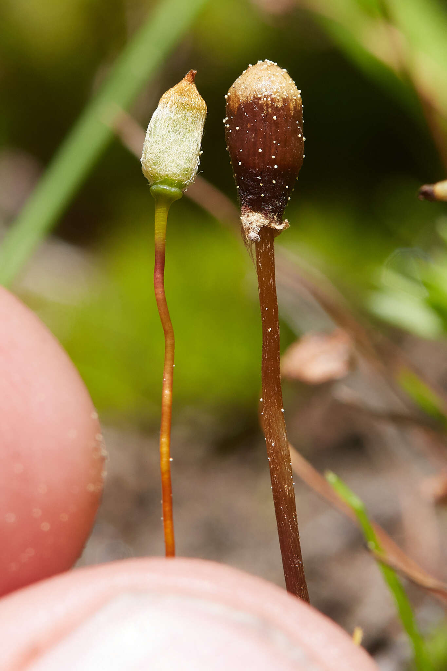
Query: Depth reading at the moss sporophyte at x=260, y=217 in centimeters?
Result: 3.6 cm
Query: How far is the moss sporophyte at x=260, y=217 from the brown capsule at x=265, y=143 in centimeters?
Result: 0.3 cm
